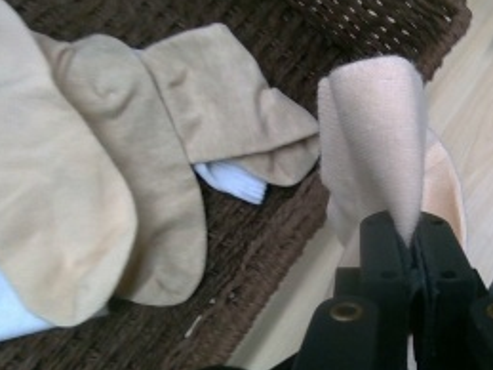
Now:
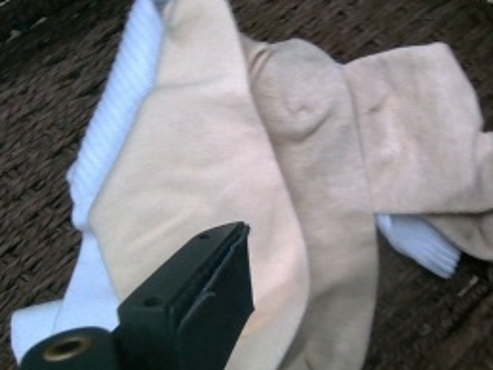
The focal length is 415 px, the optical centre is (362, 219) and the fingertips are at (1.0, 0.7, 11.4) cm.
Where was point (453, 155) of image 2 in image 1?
[240, 111]
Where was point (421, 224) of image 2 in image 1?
[232, 166]
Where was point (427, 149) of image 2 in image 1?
[221, 109]
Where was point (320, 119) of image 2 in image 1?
[126, 97]
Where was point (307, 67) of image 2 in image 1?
[107, 58]
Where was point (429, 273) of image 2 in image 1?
[245, 202]
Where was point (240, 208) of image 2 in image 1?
[72, 174]
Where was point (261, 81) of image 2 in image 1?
[70, 73]
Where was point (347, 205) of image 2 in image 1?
[167, 160]
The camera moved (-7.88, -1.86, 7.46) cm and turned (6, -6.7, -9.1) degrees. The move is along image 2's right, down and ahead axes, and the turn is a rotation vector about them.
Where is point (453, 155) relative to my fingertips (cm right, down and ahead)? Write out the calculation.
Match in image 1: (240, 111)
Lens distortion: small
With the camera's turn undone = (240, 111) rotated by (-6, 6.7, 9.1) degrees = (307, 145)
Disparity in x = 307 − 453 = -146 px
Pixels from centre = 307 − 362 = -55 px
Depth = (focal length × move right − pixels from centre × move ahead) / disparity = (415 × (-7.88) − (-55) × 7.46) / (-146) = (-3270.2 − (-410.3)) / (-146) = -2859.9 / (-146) = 19.6 cm
Right of the camera = (x − centre x) × depth / focal length = (453 − 362) × 19.6 / 415 = 4.3 cm
Down from the camera = (y − centre y) × depth / focal length = (155 − 219) × 19.6 / 415 = -3.0 cm
Offset = (right, down, depth) − fingertips = (4.3, -3.0, 19.6) − (1.0, 0.7, 11.4) = (3.3, -3.7, 8.2) cm
Between the fingers? no
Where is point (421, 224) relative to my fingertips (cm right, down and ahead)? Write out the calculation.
Match in image 1: (232, 166)
Lens distortion: small
With the camera's turn undone = (232, 166) rotated by (-6, 6.7, 9.1) degrees = (291, 195)
Disparity in x = 291 − 421 = -130 px
Pixels from centre = 291 − 362 = -71 px
Depth = (focal length × move right − pixels from centre × move ahead) / disparity = (415 × (-7.88) − (-71) × 7.46) / (-130) = (-3270.2 − (-529.66)) / (-130) = -2740.54 / (-130) = 21.1 cm
Right of the camera = (x − centre x) × depth / focal length = (421 − 362) × 21.1 / 415 = 3.0 cm
Down from the camera = (y − centre y) × depth / focal length = (224 − 219) × 21.1 / 415 = 0.3 cm
Offset = (right, down, depth) − fingertips = (3.0, 0.3, 21.1) − (1.0, 0.7, 11.4) = (2.0, -0.4, 9.7) cm
Between the fingers? no
